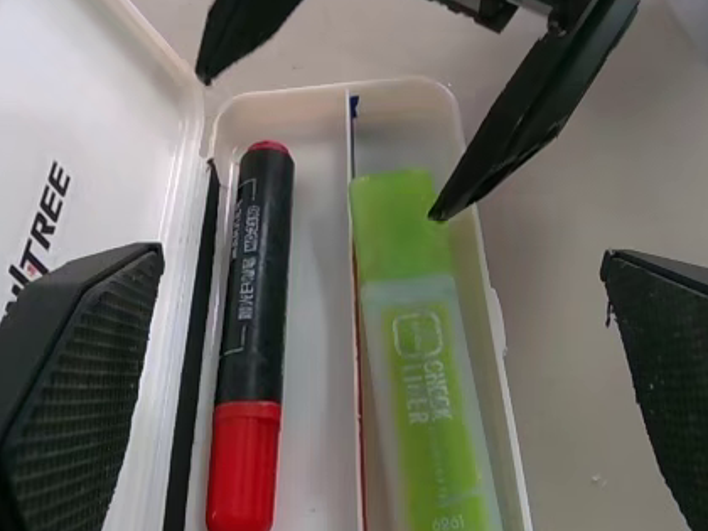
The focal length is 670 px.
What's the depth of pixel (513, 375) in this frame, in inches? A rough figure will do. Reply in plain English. 7in or so.
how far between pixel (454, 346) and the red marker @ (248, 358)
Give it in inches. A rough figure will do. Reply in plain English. It comes to 2in.
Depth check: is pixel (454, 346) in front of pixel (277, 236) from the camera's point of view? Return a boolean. True
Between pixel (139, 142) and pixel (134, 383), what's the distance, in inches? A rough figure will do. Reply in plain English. approx 5in
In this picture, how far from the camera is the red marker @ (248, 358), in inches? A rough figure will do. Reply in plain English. About 7in from the camera.
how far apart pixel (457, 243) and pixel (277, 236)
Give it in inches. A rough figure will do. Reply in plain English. That's roughly 2in.
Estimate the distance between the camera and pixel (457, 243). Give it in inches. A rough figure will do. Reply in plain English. Estimated at 8in.
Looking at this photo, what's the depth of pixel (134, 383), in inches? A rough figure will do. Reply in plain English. I'd say 4in.
